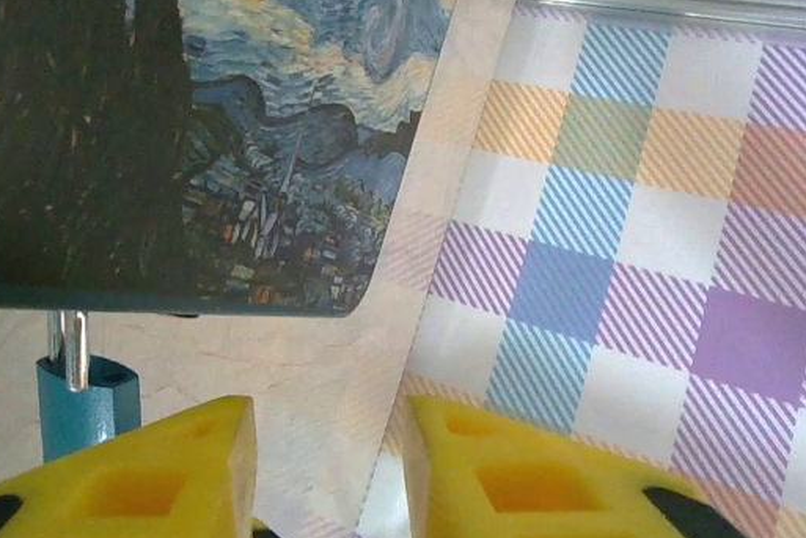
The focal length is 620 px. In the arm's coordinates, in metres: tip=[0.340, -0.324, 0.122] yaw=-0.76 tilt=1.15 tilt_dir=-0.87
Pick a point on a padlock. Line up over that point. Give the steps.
Padlock: at (82, 394)
Spot straight below the gripper: (71, 330)
Gap right in the image ≈ -0.003 m
Gap up in the image ≈ -0.013 m
Image right, in the arm's axes = (cos(yaw), sin(yaw)) = (cos(-0.76), sin(-0.76)) = (0.725, -0.689)
Image up, in the arm's axes = (-sin(yaw), cos(yaw)) = (0.689, 0.725)
Move = gap right × image right + gap up × image up = -0.003 × (0.725, -0.689) + (-0.013) × (0.689, 0.725) = (-0.011, -0.007) m
Goal = tip + move = (0.340, -0.324) + (-0.011, -0.007) = (0.329, -0.331) m
Distance to move = √((-0.011)² + (-0.007)²) = 0.013 m
Lined up before moving (within 0.02 m)? 0.013 < 0.02, so yes
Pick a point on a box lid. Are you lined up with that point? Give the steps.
Box lid: at (145, 51)
Spot straight below the gripper: (71, 330)
Gap right in the image ≈ 0.002 m
Gap up in the image ≈ 0.054 m
Image right, in the arm's axes = (cos(yaw), sin(yaw)) = (cos(-0.76), sin(-0.76)) = (0.725, -0.689)
Image up, in the arm's axes = (-sin(yaw), cos(yaw)) = (0.689, 0.725)
Move = gap right × image right + gap up × image up = 0.002 × (0.725, -0.689) + 0.054 × (0.689, 0.725) = (0.039, 0.038) m
Goal = tip + move = (0.340, -0.324) + (0.039, 0.038) = (0.379, -0.286) m
Distance to move = √(0.039² + 0.038²) = 0.054 m
Lined up (within 0.02 m)? 0.054 ≥ 0.02, so no
